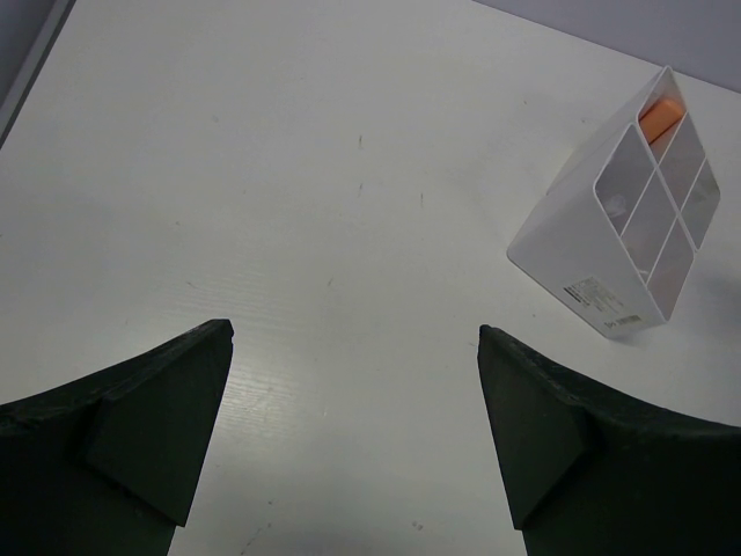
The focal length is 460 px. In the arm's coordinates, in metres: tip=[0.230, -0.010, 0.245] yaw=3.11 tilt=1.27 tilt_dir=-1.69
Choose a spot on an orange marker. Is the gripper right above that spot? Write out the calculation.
Orange marker: at (667, 110)
Where the gripper would land: (285, 408)
Offset right in the image ≈ 0.332 m
Offset up in the image ≈ 0.276 m
Image right, in the arm's axes = (cos(yaw), sin(yaw)) = (cos(3.11), sin(3.11)) = (-1.000, 0.032)
Image up, in the arm's axes = (-sin(yaw), cos(yaw)) = (-0.032, -1.000)
Move = offset right × image right + offset up × image up = 0.332 × (-1.000, 0.032) + 0.276 × (-0.032, -1.000) = (-0.341, -0.265) m
New position = tip + move = (0.230, -0.010) + (-0.341, -0.265) = (-0.111, -0.275) m
Length of the move = √((-0.341)² + (-0.265)²) = 0.432 m
Lined up (within 0.02 m)? 0.432 ≥ 0.02, so no
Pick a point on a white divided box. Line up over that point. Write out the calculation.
White divided box: at (614, 236)
Where the gripper would land: (285, 408)
Offset right in the image ≈ 0.238 m
Offset up in the image ≈ 0.128 m
Image right, in the arm's axes = (cos(yaw), sin(yaw)) = (cos(3.11), sin(3.11)) = (-1.000, 0.032)
Image up, in the arm's axes = (-sin(yaw), cos(yaw)) = (-0.032, -1.000)
Move = offset right × image right + offset up × image up = 0.238 × (-1.000, 0.032) + 0.128 × (-0.032, -1.000) = (-0.242, -0.120) m
New position = tip + move = (0.230, -0.010) + (-0.242, -0.120) = (-0.012, -0.130) m
Length of the move = √((-0.242)² + (-0.120)²) = 0.270 m
Lined up to begin with (within 0.02 m)? 0.270 ≥ 0.02, so no
